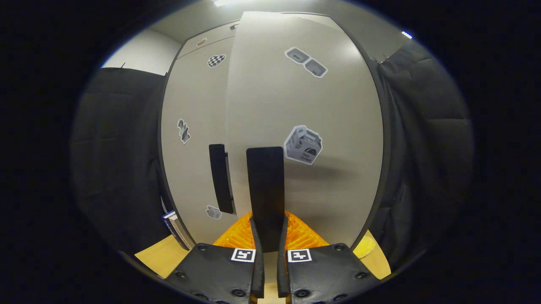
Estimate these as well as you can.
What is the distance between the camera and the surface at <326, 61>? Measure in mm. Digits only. 135
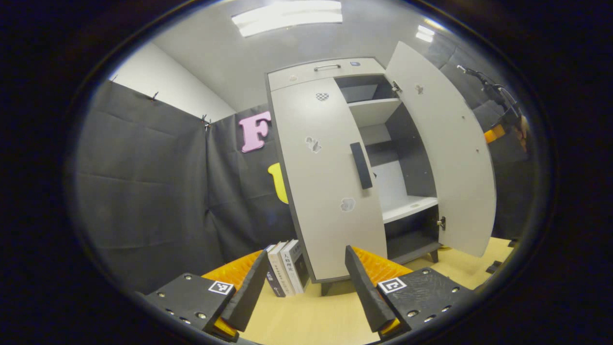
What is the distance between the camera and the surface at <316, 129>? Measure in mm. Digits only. 484
